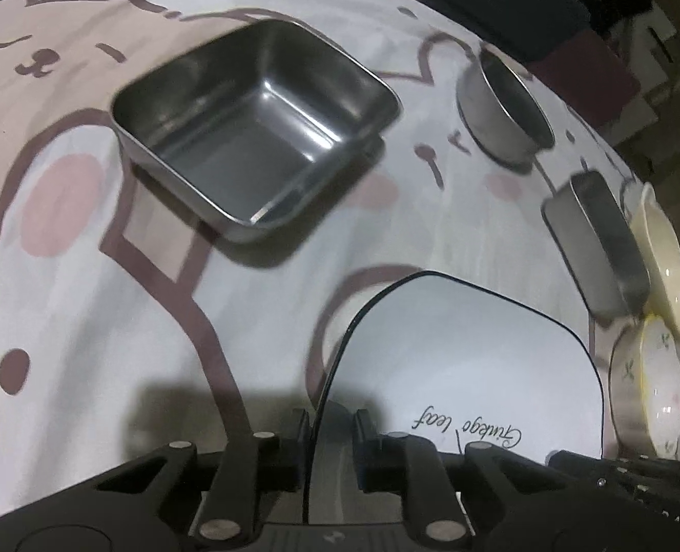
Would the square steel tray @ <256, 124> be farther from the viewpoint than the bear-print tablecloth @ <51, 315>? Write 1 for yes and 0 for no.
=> 1
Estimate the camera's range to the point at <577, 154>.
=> 16.2 inches
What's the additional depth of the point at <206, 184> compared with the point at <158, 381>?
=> 1.7 inches
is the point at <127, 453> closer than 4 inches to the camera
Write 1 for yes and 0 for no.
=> 0
